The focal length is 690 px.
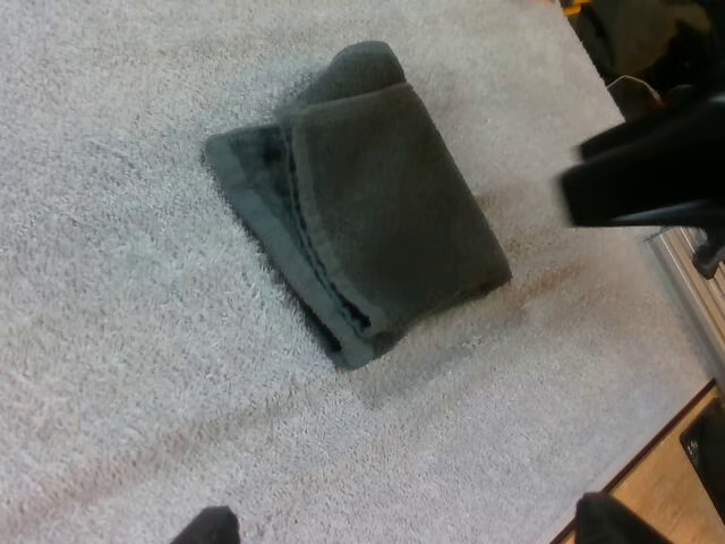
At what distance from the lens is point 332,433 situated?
0.329 metres

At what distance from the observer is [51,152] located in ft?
0.984

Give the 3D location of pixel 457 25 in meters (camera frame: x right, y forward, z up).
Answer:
(0.061, 0.525, 0.195)

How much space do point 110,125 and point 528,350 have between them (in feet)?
0.893

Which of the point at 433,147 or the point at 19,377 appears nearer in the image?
the point at 19,377

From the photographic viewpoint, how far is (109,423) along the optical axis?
0.272 meters

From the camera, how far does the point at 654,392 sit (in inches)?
19.62

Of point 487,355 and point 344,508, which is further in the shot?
point 487,355

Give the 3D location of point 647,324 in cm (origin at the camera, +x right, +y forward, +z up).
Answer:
(20.5, 52.7, -3.1)

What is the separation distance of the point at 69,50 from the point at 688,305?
0.471 meters

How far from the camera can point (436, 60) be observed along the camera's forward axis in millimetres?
490

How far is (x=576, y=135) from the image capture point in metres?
0.573

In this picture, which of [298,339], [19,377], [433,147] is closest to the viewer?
[19,377]

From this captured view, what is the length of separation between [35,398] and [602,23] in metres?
0.884

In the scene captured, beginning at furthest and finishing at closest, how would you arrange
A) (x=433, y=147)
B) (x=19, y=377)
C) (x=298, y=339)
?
(x=433, y=147), (x=298, y=339), (x=19, y=377)

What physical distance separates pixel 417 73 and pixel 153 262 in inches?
9.70

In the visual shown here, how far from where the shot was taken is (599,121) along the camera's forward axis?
0.609 metres

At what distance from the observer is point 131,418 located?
277 mm

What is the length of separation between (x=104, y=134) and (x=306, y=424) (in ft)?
0.534

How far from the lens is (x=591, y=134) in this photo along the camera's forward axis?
0.589 metres

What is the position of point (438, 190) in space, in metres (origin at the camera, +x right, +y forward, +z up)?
(0.038, 0.425, 0.057)

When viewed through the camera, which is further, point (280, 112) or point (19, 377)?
point (280, 112)

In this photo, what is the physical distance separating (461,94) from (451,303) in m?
0.171
